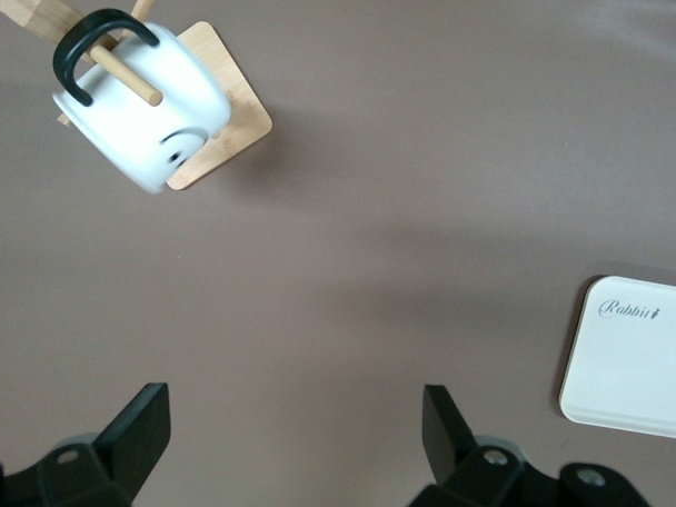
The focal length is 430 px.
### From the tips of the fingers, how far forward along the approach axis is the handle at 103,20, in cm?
10.5 centimeters

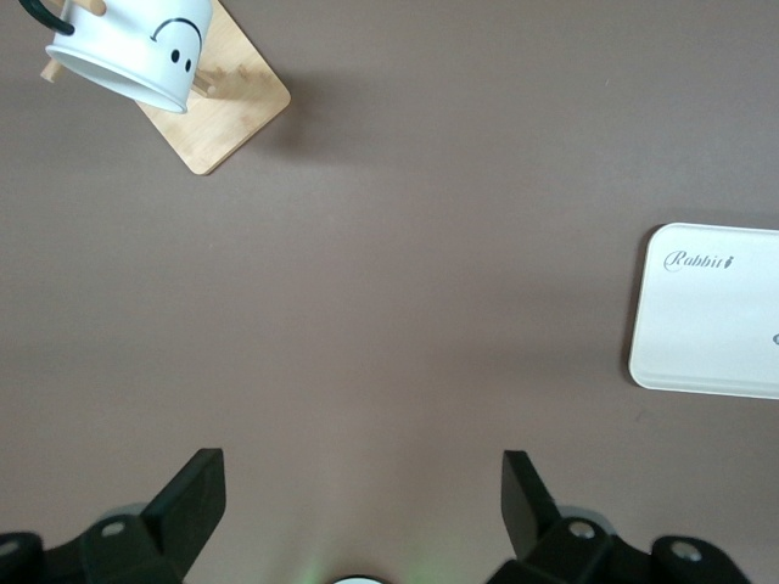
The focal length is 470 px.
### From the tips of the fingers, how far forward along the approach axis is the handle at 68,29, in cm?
16.4 centimeters

